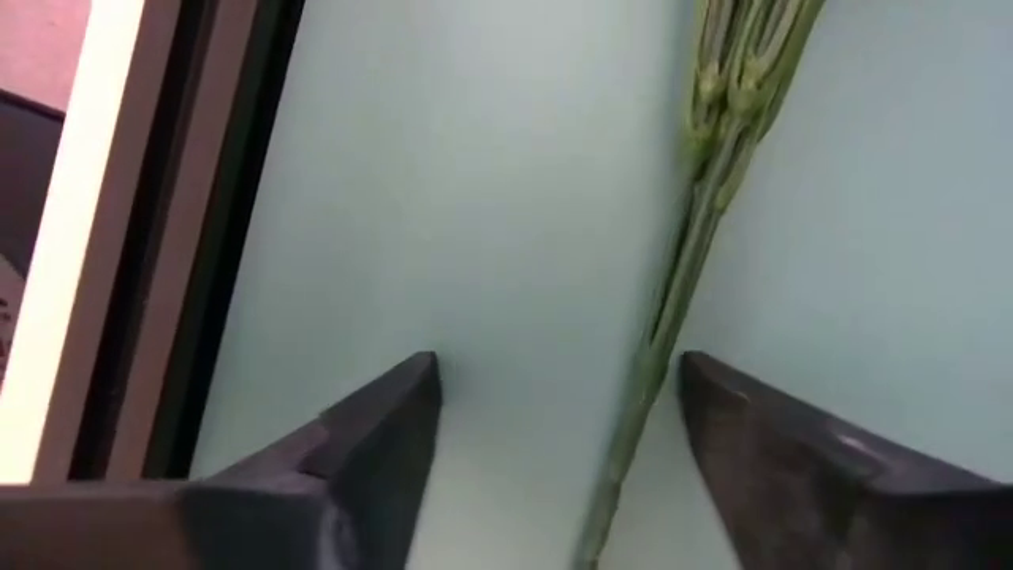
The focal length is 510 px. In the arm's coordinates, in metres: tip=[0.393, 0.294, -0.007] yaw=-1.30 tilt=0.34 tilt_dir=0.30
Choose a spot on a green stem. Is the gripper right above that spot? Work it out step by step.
Green stem: pixel (673, 301)
Spot straight below the gripper: (559, 379)
Offset right in the image ≈ 0.021 m
Offset up in the image ≈ 0.017 m
Image right, in the arm's axes = (cos(yaw), sin(yaw)) = (cos(-1.30), sin(-1.30)) = (0.267, -0.964)
Image up, in the arm's axes = (-sin(yaw), cos(yaw)) = (0.964, 0.267)
Move = offset right · image right + offset up · image up = 0.021 · (0.267, -0.964) + 0.017 · (0.964, 0.267) = (0.022, -0.016) m
New position = tip + move = (0.393, 0.294) + (0.022, -0.016) = (0.415, 0.278) m
Length of the move = √(0.022² + (-0.016)²) = 0.027 m
Lined up (within 0.02 m)? 0.027 ≥ 0.02, so no
